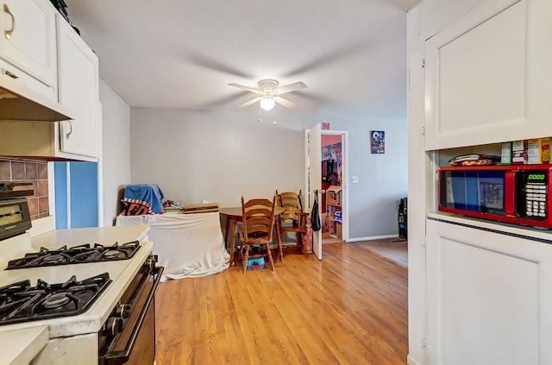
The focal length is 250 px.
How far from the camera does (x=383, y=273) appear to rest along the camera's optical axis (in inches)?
124

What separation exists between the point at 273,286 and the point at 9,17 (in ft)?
9.17

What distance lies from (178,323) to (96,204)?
1374 mm

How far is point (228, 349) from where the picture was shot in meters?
1.83

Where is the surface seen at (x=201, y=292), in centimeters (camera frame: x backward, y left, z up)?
(-273, 80, -119)

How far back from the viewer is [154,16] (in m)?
1.68

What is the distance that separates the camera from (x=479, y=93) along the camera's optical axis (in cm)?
121

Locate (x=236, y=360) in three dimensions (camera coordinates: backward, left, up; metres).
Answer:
(-1.71, 0.26, -1.20)

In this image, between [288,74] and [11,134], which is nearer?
[11,134]

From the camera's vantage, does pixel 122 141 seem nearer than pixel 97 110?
No

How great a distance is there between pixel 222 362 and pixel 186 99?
3030 mm

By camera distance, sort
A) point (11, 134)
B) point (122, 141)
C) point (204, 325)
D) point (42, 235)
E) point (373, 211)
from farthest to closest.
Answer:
point (373, 211) → point (122, 141) → point (204, 325) → point (42, 235) → point (11, 134)

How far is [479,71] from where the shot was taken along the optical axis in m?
1.21

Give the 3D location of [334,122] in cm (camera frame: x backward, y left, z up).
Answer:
(-461, -106, 108)

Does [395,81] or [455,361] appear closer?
[455,361]

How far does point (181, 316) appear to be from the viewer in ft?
7.44

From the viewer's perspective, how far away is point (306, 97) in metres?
3.45

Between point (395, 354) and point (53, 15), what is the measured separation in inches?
110

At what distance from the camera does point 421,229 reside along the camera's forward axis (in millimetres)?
1565

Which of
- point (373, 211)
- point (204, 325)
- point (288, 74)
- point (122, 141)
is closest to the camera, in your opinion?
point (204, 325)

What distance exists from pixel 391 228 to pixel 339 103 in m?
2.67

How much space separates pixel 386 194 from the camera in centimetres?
488

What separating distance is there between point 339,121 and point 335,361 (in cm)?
382
